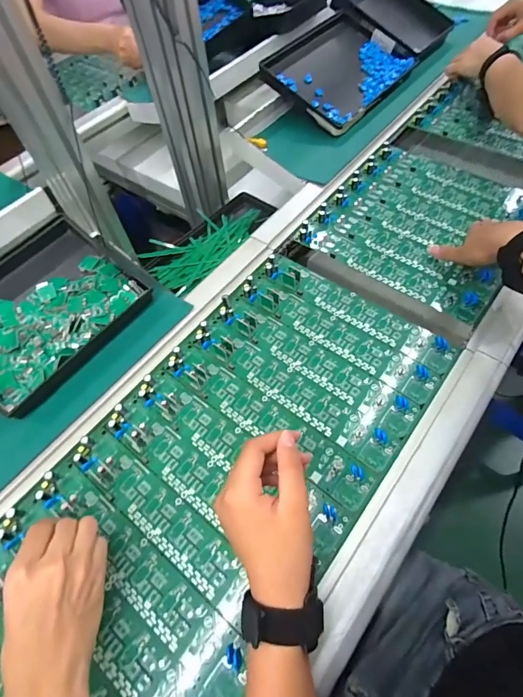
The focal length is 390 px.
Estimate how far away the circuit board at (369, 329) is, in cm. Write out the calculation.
Opposite edges: (264, 262), (447, 351)
True span ≈ 26.5 cm
Apparent span = √((447 - 264)² + (351 - 262)²) = 203 px
Depth = focal length · true span / apparent span = 390 · 26.5 / 203 = 50.9 cm
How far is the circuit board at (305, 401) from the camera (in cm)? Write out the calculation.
Opposite edges: (216, 329), (396, 446)
True span ≈ 25.1 cm
Apparent span = √((396 - 216)² + (446 - 329)²) = 215 px
Depth = focal length · true span / apparent span = 390 · 25.1 / 215 = 45.5 cm
